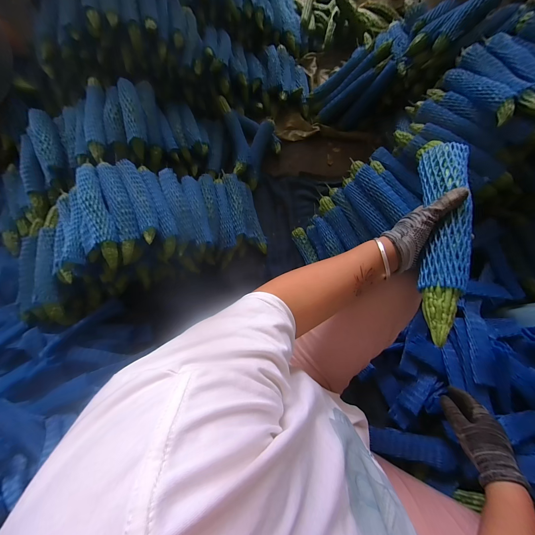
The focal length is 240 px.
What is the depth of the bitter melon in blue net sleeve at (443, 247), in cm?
34.9
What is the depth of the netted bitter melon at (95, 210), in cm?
61.0
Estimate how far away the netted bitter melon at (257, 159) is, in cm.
96.6
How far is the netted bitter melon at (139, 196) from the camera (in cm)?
66.6
